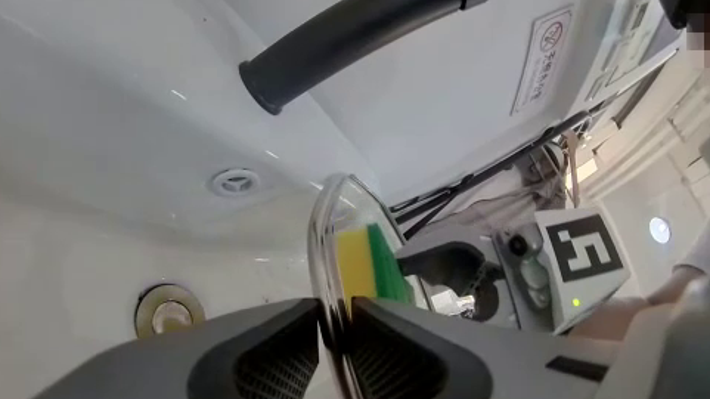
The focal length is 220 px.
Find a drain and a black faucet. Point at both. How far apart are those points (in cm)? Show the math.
Drain: pixel (232, 183), depth ≈ 13.4 cm
Black faucet: pixel (402, 2), depth ≈ 10.6 cm
Offset across the image ≈ 14.9 cm
Depth offset = 13.4 - 10.6 = 2.8 cm
Distance = √(offset across the image² + depth offset²) = √(14.9² + 2.8²) = 15.2 cm
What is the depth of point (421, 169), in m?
0.502
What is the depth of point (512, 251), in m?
0.156
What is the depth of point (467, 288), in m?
0.190
